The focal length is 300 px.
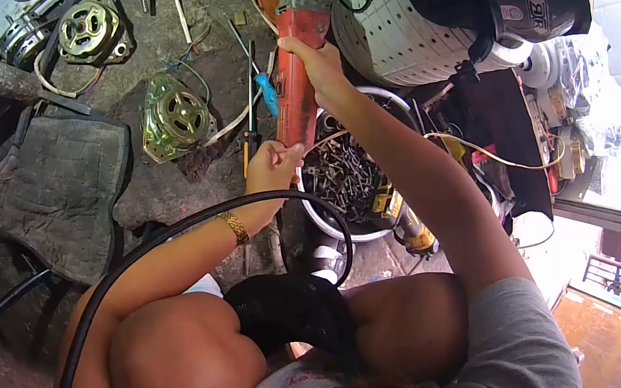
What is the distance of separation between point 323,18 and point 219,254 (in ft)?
1.123

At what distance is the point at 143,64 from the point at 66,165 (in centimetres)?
26.3

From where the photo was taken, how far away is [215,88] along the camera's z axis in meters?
0.554

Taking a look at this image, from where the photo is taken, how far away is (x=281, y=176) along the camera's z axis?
40.6 centimetres

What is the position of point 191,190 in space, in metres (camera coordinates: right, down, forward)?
(-0.231, -0.006, 0.561)

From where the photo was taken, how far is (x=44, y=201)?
0.422 metres

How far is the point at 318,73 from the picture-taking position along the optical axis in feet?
1.212

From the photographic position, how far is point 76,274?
1.496 feet

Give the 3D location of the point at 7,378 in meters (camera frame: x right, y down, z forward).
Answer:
(-0.950, 0.685, 0.469)

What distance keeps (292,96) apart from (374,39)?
20.0cm

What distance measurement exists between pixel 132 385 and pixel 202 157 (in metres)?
0.473

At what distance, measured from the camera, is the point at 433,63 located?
0.428 m

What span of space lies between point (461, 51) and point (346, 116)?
7.87 inches

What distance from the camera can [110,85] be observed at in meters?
0.489

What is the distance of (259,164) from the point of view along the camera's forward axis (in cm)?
41.0

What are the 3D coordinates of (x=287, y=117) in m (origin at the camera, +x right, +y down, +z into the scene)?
(-0.031, -0.106, 0.414)

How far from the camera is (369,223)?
0.579m
